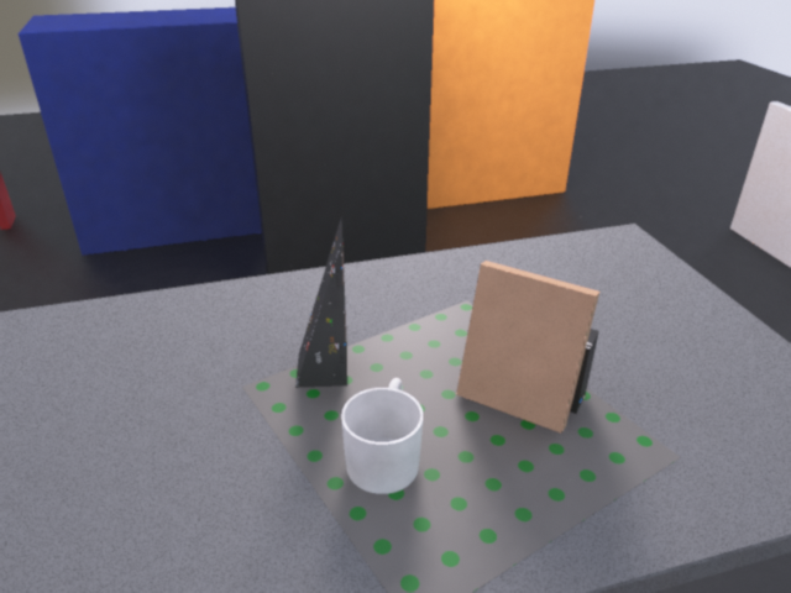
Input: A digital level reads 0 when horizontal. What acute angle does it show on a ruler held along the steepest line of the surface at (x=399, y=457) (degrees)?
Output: 88
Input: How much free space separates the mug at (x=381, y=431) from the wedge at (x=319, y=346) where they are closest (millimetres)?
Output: 70
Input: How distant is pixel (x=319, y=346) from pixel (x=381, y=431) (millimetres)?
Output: 118
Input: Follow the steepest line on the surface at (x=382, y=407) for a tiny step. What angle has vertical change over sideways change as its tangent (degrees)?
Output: 89
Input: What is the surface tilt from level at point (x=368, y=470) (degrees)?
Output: 88
